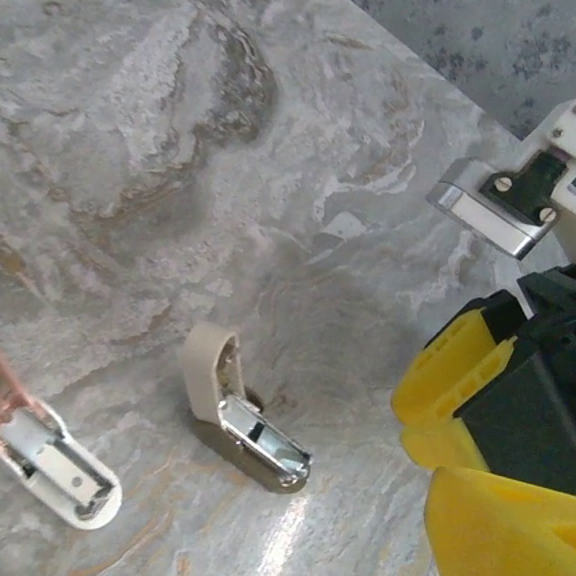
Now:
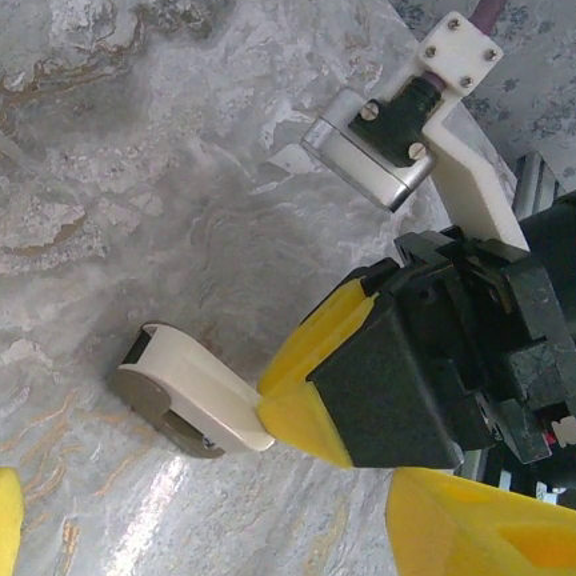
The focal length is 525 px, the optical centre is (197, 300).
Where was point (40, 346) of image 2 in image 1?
[145, 414]
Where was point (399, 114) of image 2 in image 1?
moved
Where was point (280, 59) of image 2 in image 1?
[323, 140]
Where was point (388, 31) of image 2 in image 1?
[426, 88]
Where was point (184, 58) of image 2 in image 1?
[238, 159]
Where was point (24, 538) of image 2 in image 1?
[145, 569]
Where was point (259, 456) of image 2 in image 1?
[340, 494]
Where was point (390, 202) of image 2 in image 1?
moved
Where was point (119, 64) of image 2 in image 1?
[185, 178]
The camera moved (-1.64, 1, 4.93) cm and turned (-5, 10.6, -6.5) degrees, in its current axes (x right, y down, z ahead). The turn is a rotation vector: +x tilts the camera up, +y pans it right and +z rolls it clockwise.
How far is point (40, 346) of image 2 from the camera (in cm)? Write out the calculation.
Same point in image 1: (145, 414)
Lens distortion: small
Without the rotation = (145, 414) rotated by (5, -10.6, 6.5) degrees = (35, 358)
Parallax in y = 358 - 346 = 12 px
Pixels from centre = 358 - 300 = 58 px
Depth = (focal length * move down - pixels from centre * move ahead) / parallax = (525 * 1 - 58 * 4.93) / 12 = (525 - 285.94) / 12 = 239.06 / 12 = 19.9 cm
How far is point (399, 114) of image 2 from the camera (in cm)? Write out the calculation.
Same point in image 1: it moved, so can't triangulate
Estimated depth ≈ 15.4 cm
